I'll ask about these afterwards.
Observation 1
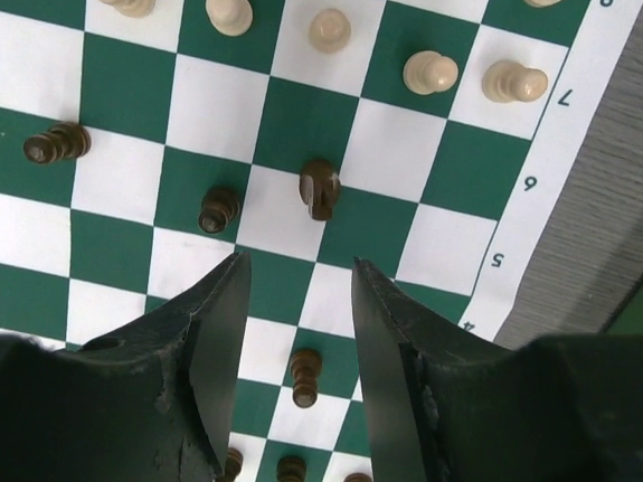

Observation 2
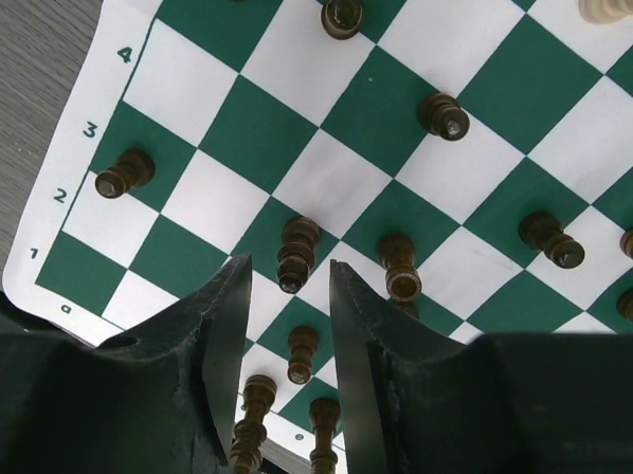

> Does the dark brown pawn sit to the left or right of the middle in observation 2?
Right.
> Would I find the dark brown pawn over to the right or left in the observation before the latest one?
Left.
